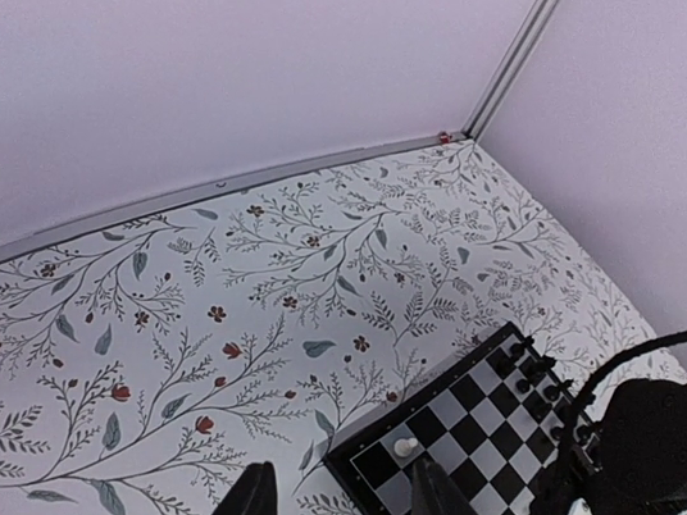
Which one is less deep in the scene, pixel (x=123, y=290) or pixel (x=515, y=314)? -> pixel (x=123, y=290)
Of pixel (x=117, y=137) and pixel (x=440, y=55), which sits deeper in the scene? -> pixel (x=440, y=55)
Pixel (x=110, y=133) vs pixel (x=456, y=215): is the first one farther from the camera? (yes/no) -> No.
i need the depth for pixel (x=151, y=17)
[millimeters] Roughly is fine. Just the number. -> 314
